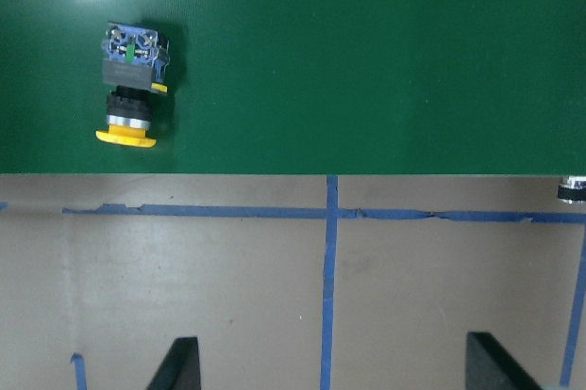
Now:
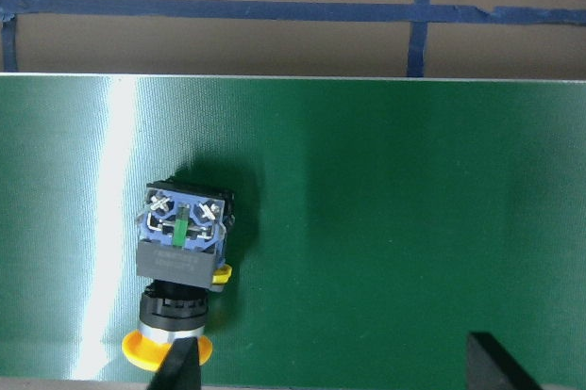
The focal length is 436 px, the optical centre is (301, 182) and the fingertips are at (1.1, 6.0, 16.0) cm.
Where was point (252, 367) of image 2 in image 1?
[186, 163]
